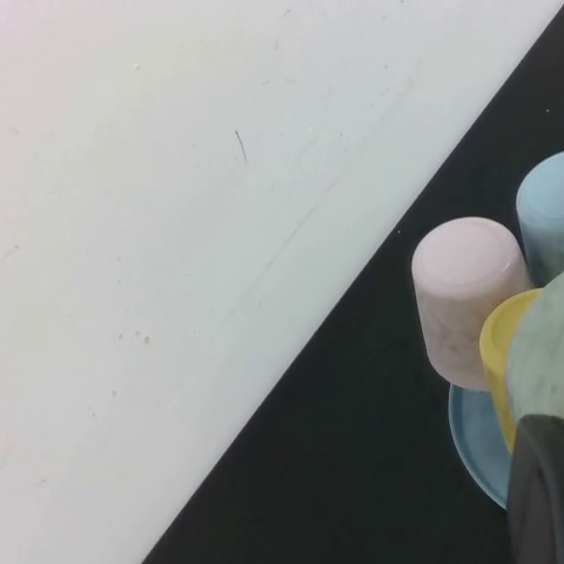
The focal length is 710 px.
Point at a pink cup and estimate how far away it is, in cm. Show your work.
Pixel: (468, 263)
Endpoints: (432, 363), (494, 221)
Size in pixels = √((494 − 432)² + (363 − 221)²) = 155 px
Actual size ≈ 9.6 cm
Depth = focal length × actual size / size in pixels = 710 × 9.6 / 155 = 44.0 cm
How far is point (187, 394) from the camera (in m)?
0.537
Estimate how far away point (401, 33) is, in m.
0.604
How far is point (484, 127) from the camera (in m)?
0.699
